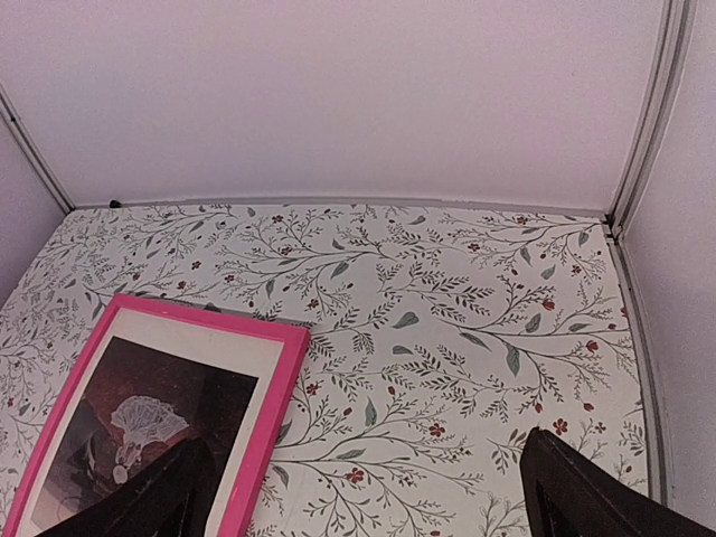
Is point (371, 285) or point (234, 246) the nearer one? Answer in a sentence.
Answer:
Point (371, 285) is closer to the camera.
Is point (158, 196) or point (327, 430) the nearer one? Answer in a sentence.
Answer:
Point (327, 430) is closer to the camera.
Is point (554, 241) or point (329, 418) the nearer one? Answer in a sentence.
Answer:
Point (329, 418) is closer to the camera.
